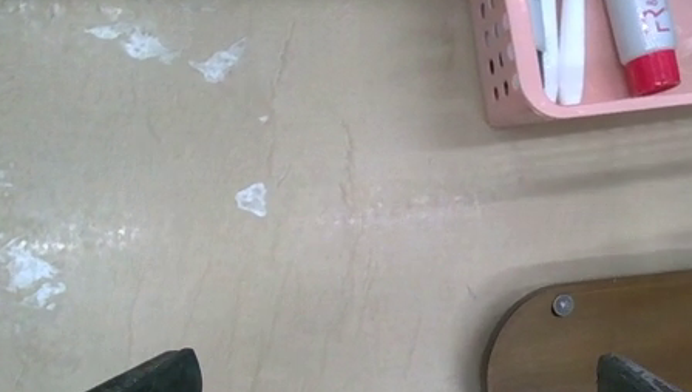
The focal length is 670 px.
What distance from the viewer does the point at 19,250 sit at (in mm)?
337

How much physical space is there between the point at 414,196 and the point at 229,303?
113 millimetres

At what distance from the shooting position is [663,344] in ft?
1.168

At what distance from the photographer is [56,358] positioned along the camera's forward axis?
33.6 centimetres

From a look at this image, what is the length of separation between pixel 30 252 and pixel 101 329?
4.9cm

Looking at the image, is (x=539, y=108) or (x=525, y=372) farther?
(x=525, y=372)

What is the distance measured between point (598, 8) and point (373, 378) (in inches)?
9.95

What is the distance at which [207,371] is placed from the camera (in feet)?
1.134

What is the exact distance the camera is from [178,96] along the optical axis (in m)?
0.352

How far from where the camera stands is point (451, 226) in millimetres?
369

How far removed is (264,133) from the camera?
1.173 ft

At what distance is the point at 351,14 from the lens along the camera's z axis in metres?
0.368

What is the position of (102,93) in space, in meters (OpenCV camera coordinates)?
(-0.117, -0.049, 0.347)

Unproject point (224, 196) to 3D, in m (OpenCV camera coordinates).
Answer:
(-0.061, 0.001, 0.352)

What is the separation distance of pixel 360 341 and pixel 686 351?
0.189 m

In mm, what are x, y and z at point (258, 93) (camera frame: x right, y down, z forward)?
(-44, -52, 358)

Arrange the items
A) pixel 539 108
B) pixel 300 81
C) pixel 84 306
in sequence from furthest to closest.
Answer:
pixel 300 81 > pixel 84 306 > pixel 539 108

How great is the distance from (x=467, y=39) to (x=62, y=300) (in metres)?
0.251

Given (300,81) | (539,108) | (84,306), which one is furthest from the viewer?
(300,81)

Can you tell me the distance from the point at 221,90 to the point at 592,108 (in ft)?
0.604

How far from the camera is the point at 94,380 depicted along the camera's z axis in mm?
338

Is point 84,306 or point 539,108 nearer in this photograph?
point 539,108

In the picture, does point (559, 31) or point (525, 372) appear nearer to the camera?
point (525, 372)
